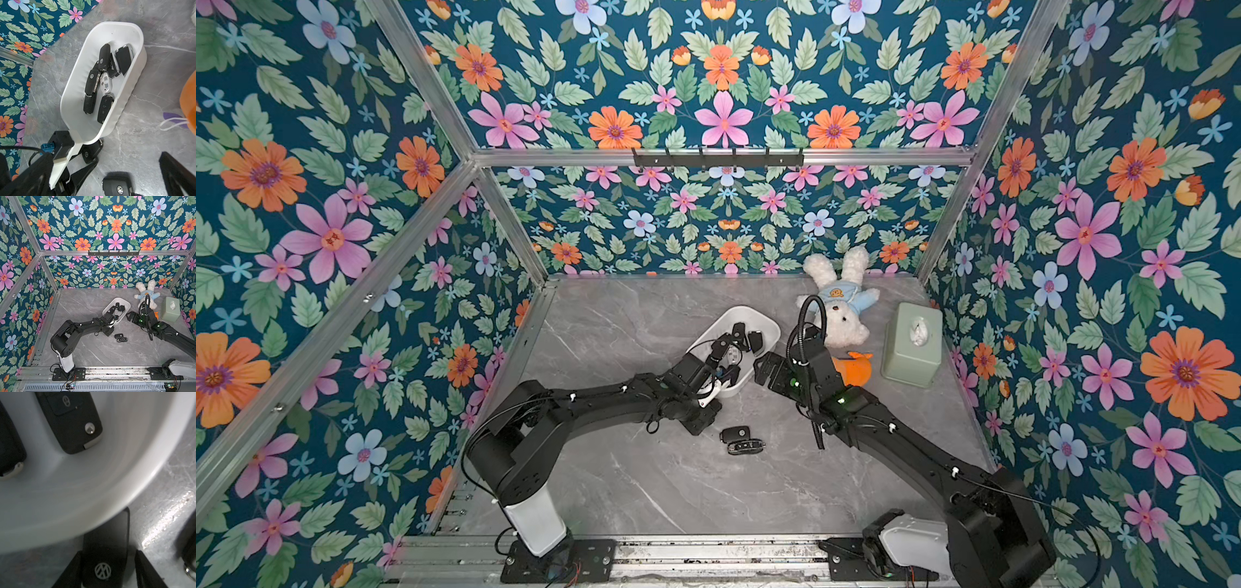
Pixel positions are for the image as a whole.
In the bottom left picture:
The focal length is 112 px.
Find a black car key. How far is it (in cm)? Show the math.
Pixel: (105, 544)
Opposite edges: (82, 547), (127, 550)
Apparent size = sqrt((127 - 82)^2 + (550 - 547)^2) = 45 px
Actual size: about 3.2 cm
Depth = focal length * actual size / apparent size = 112 * 3.2 / 45 = 8.0 cm
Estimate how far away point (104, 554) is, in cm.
7.9
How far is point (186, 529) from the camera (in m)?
0.094
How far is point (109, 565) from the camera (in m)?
0.079
